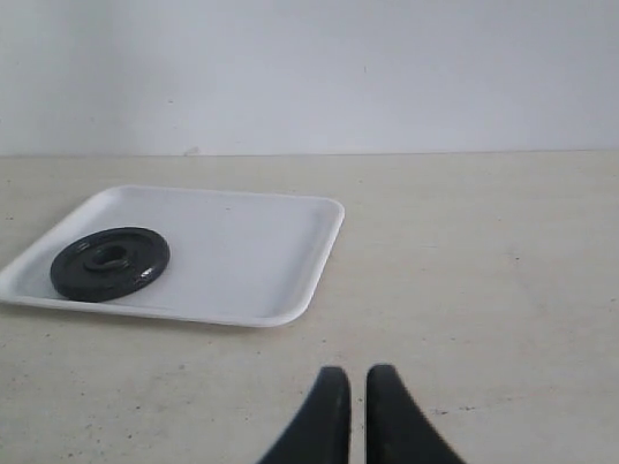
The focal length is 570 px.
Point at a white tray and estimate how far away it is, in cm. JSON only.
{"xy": [247, 252], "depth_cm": 50.1}
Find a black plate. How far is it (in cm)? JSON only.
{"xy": [112, 264], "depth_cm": 46.2}
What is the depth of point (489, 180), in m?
0.611
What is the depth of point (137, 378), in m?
0.373
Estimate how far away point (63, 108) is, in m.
0.664
